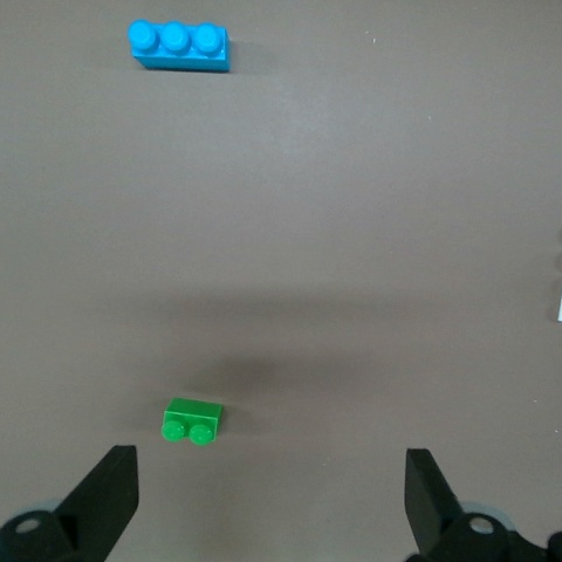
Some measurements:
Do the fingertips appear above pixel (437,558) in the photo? yes
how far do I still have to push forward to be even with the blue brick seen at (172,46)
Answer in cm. approx. 29.9 cm
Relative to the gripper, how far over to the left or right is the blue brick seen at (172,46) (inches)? 4.6 in to the left
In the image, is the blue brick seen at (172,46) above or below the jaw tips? above
